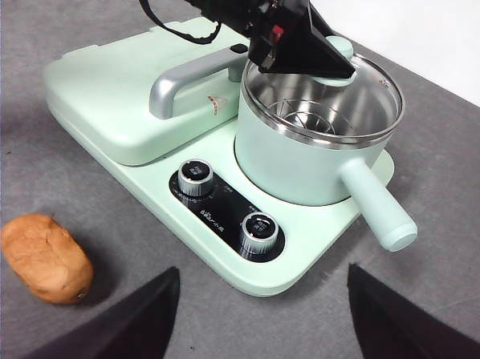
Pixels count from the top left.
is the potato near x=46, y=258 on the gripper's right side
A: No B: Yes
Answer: A: No
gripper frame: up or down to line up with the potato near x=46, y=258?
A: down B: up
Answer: A: down
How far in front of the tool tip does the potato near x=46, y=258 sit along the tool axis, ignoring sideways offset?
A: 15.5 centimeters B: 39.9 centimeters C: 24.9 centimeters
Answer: A: 15.5 centimeters
